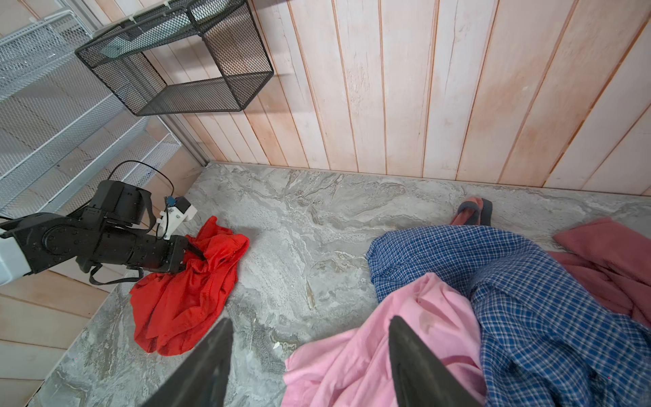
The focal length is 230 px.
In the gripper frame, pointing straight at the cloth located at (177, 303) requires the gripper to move down.
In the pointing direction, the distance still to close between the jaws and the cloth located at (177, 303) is 24.5 centimeters.
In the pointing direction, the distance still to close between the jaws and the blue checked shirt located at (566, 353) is 4.9 centimeters.
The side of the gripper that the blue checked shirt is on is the right.
